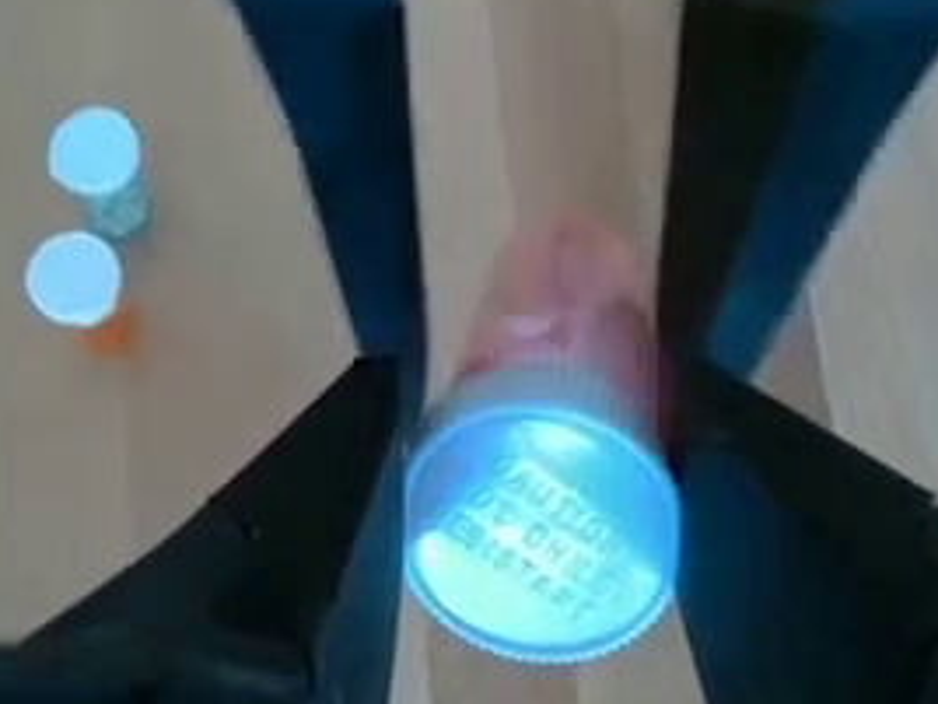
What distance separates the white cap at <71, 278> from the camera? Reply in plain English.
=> The z-distance from the camera to the white cap at <71, 278> is 32.9 cm.
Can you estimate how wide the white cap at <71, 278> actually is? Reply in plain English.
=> The real width of the white cap at <71, 278> is roughly 2.7 cm.
